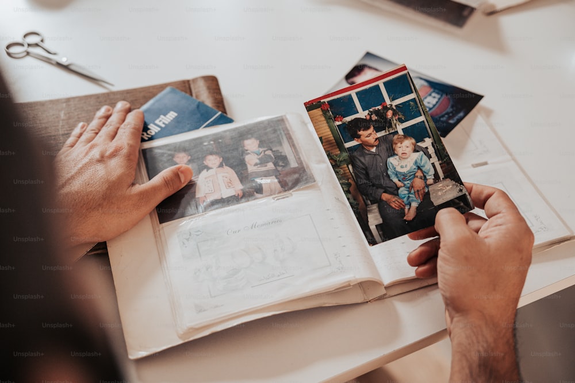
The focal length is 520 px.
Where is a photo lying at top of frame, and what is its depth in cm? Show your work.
Location: (229, 167)
Edges: (150, 178), (298, 154)
Size in the image = √((298 - 150)² + (178 - 154)²) = 150 px
Physical size ≈ 14.1 cm
Depth = focal length × physical size / size in the image = 520 × 14.1 / 150 = 48.9 cm
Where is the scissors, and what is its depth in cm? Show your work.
Location: (49, 58)
Edges: (8, 43), (112, 84)
Size in the image = √((112 - 8)² + (84 - 43)²) = 112 px
Physical size ≈ 13.2 cm
Depth = focal length × physical size / size in the image = 520 × 13.2 / 112 = 61.3 cm
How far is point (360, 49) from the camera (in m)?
0.632
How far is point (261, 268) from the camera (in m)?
0.430
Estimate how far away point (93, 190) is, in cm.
46.1
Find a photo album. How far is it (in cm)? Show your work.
Location: (290, 209)
Edges: (114, 282), (487, 127)
Size in the image = √((487 - 114)² + (282 - 127)²) = 404 px
Physical size ≈ 35.1 cm
Depth = focal length × physical size / size in the image = 520 × 35.1 / 404 = 45.2 cm
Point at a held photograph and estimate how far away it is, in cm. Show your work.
Location: (387, 155)
Edges: (349, 86), (425, 225)
Size in the image = √((425 - 349)² + (225 - 86)²) = 158 px
Physical size ≈ 14.1 cm
Depth = focal length × physical size / size in the image = 520 × 14.1 / 158 = 46.4 cm
